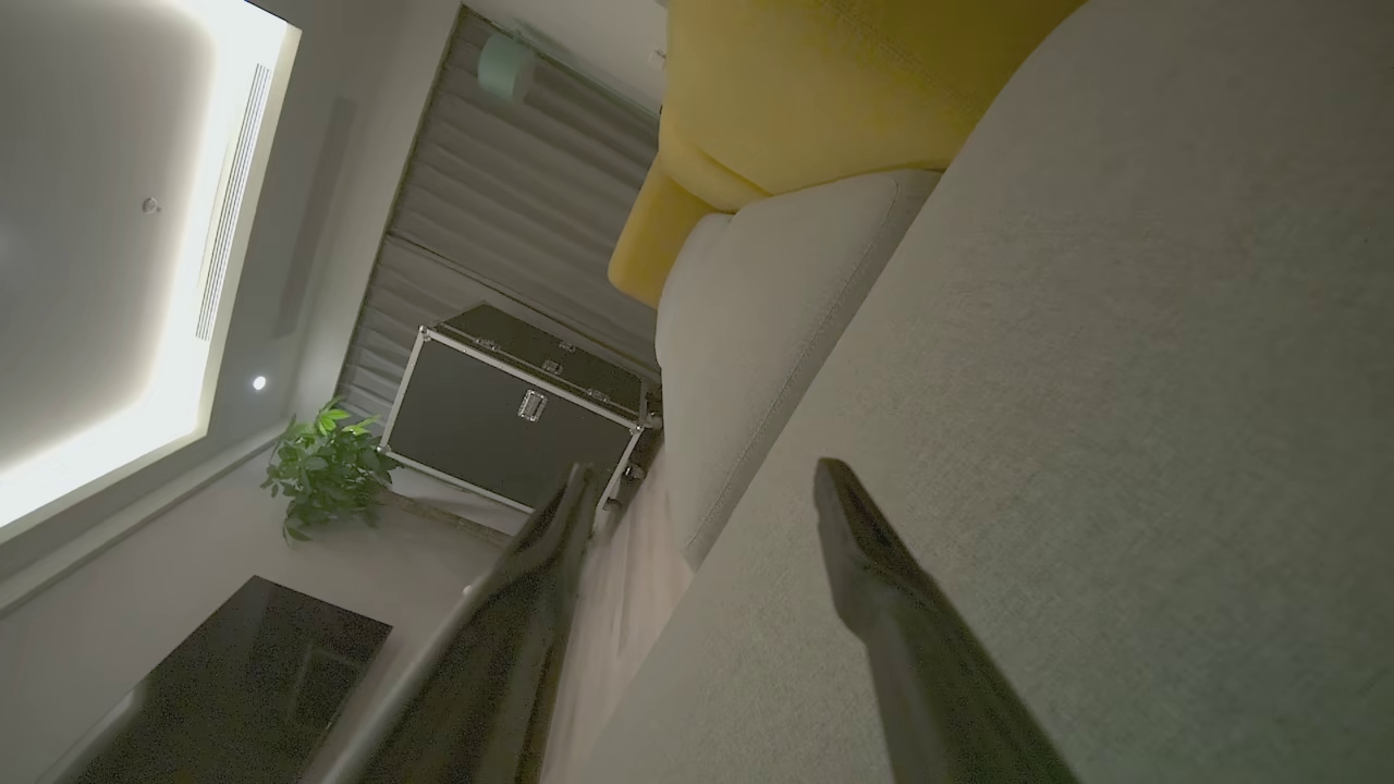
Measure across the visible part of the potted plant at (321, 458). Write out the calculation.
Real span ≈ 63.9 cm
Opposite edges: (303, 422), (351, 519)
Span in pixels = √((351 - 303)² + (519 - 422)²) = 108 px
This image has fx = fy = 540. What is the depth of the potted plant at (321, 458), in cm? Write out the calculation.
Distance = focal length × real span / span in pixels = 540 × 63.9 / 108 = 319.5 cm
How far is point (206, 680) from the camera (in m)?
2.080
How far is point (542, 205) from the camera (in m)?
3.412
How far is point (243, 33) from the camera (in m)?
2.111
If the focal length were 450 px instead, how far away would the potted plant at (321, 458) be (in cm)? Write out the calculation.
Distance = focal length × real span / span in pixels = 450 × 63.9 / 108 = 266.2 cm
